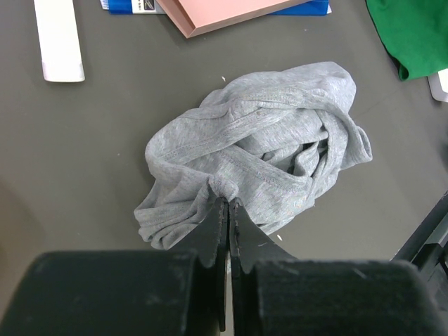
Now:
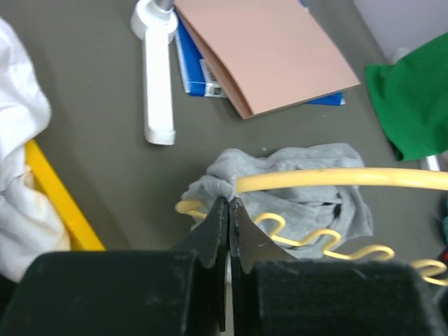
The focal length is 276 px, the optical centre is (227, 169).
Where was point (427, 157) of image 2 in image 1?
[439, 72]
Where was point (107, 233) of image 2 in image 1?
[3, 206]
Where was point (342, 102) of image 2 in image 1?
[329, 11]
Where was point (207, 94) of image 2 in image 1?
[135, 10]
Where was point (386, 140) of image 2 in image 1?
[387, 56]
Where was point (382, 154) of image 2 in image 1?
[382, 72]
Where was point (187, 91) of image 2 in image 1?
[105, 6]
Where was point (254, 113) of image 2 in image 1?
[197, 26]
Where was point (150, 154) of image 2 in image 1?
[59, 98]
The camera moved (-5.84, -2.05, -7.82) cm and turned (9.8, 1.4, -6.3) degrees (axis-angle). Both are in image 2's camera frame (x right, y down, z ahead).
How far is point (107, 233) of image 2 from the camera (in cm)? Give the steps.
Same point in image 1: (3, 206)
Lens distortion: small
Without the rotation = (3, 206) rotated by (-9.8, -1.4, 6.3) degrees = (-21, 230)
Disparity in x = -21 - 107 = -128 px
Pixels from centre = -21 - 227 = -248 px
Depth = (focal length * move right - pixels from centre * move ahead) / disparity = (276 * (-5.84) - (-248) * (-7.82)) / (-128) = (-1611.84 - 1939.36) / (-128) = -3551.2 / (-128) = 27.7 cm
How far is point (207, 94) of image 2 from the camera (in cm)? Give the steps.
Same point in image 1: (135, 10)
Lens distortion: small
Without the rotation = (135, 10) rotated by (-9.8, -1.4, 6.3) degrees = (149, 58)
Disparity in x = 149 - 207 = -58 px
Pixels from centre = 149 - 227 = -78 px
Depth = (focal length * move right - pixels from centre * move ahead) / disparity = (276 * (-5.84) - (-78) * (-7.82)) / (-58) = (-1611.84 - 609.96) / (-58) = -2221.8 / (-58) = 38.3 cm
